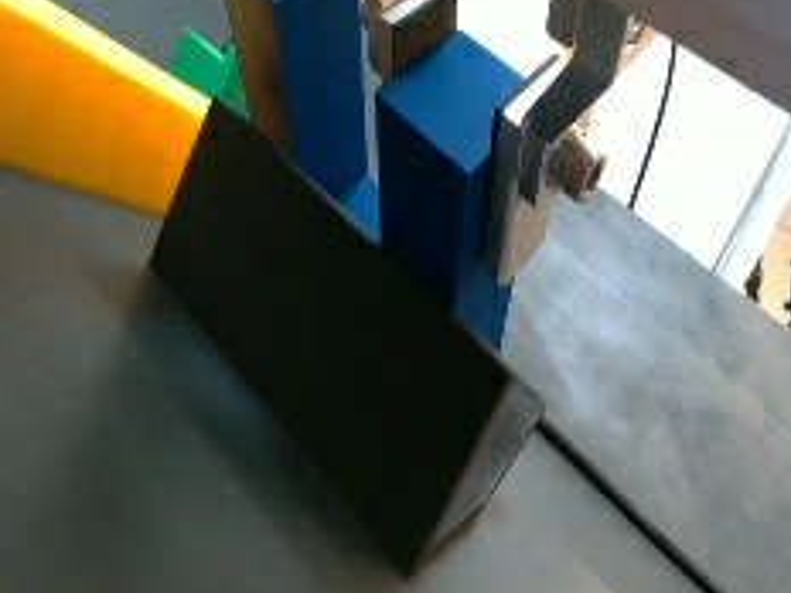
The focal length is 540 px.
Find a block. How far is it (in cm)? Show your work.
Position in the image: (414, 424)
Endpoints: (262, 398), (391, 262)
Span in the image = √((391 − 262)² + (398 − 262)²) = 187 px
True span ≈ 5.1 cm
Depth = focal length × true span ÷ span in the image = 540 × 5.1 ÷ 187 = 14.7 cm
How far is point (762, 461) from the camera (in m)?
0.354
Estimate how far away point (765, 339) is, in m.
0.409
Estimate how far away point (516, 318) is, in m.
0.394
